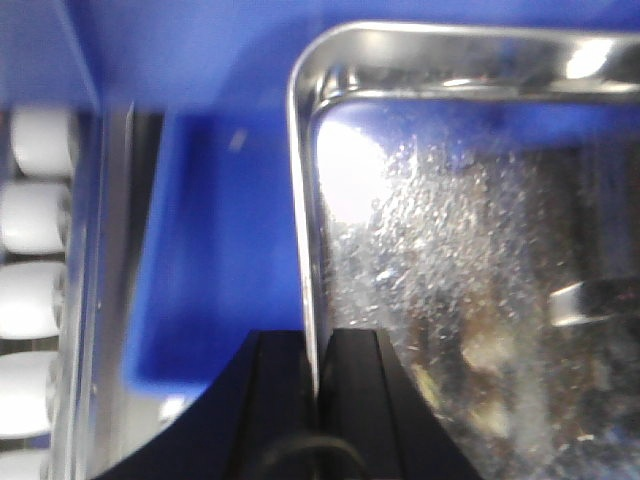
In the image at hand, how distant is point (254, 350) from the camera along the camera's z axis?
0.102 metres

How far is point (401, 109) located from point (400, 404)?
123mm

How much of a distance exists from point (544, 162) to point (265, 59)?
0.123 metres

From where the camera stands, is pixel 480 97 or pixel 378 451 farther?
pixel 480 97

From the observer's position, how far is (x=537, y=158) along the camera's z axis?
7.27 inches

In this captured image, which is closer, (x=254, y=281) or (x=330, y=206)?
(x=330, y=206)

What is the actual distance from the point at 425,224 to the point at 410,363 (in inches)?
1.85

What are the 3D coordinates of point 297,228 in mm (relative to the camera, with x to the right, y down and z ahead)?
(-3, 3, 150)

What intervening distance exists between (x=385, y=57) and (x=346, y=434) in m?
0.139

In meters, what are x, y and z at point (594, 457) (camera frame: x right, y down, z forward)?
(0.093, 0.078, 0.161)

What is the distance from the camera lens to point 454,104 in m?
0.184

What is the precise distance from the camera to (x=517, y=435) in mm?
160

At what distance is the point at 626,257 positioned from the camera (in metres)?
0.183

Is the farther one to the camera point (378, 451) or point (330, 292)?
point (330, 292)

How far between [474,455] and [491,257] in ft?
0.210

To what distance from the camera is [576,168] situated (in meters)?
0.187

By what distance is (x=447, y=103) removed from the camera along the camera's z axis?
18.4 centimetres

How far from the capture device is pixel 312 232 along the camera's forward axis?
158 millimetres

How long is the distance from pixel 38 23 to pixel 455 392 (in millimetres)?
181

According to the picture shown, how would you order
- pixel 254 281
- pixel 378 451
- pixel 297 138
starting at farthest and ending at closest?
pixel 254 281 → pixel 297 138 → pixel 378 451

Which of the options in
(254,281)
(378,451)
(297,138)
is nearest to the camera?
(378,451)

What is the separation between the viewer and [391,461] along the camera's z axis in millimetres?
70

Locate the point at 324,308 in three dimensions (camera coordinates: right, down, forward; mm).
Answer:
(5, 29, 156)
